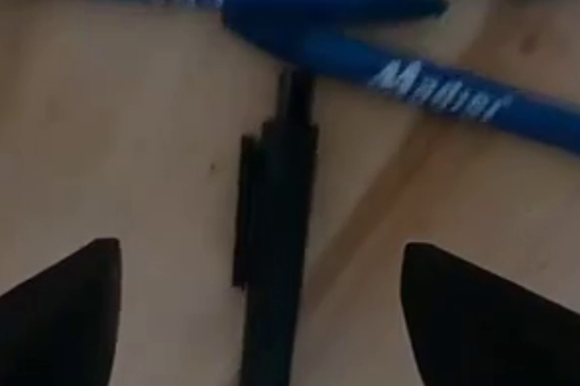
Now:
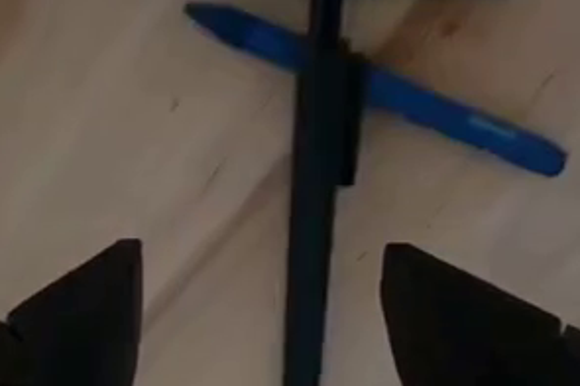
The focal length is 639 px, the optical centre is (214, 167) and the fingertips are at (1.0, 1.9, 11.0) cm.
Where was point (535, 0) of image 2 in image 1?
out of view
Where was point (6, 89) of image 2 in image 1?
[7, 178]
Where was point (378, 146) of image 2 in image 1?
[476, 179]
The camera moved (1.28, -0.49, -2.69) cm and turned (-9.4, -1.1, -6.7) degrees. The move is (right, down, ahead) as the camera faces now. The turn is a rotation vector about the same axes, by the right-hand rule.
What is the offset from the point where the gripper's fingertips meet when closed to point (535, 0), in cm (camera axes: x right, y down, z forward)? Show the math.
In image 1: out of view, so can't triangulate
Depth ~ 13.2 cm
Right of the camera = (x - centre x) * depth / focal length = (535 - 214) * 13.2 / 639 = 6.6 cm
Down from the camera = (y - centre y) * depth / focal length = (0 - 167) * 13.2 / 639 = -3.4 cm
Offset = (right, down, depth) - fingertips = (6.6, -3.4, 13.2) - (1.0, 1.9, 11.0) = (5.6, -5.3, 2.2) cm
Between the fingers? no
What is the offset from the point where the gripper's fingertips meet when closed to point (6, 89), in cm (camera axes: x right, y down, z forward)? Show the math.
In image 1: (7, 178)
Lens distortion: small
Without the rotation = (7, 178) rotated by (9.4, 1.1, 6.7) degrees = (24, 49)
Shift in y = 49 - 89 = -40 px
Pixels from centre = 49 - 167 = -118 px
Depth = (focal length * move down - pixels from centre * move ahead) / shift = (639 * (-0.49) - (-118) * (-2.69)) / (-40) = (-313.11 - 317.42) / (-40) = -630.53 / (-40) = 15.8 cm
Right of the camera = (x - centre x) * depth / focal length = (6 - 214) * 15.8 / 639 = -5.1 cm
Down from the camera = (y - centre y) * depth / focal length = (89 - 167) * 15.8 / 639 = -1.9 cm
Offset = (right, down, depth) - fingertips = (-5.1, -1.9, 15.8) - (1.0, 1.9, 11.0) = (-6.1, -3.8, 4.8) cm
Between the fingers? no
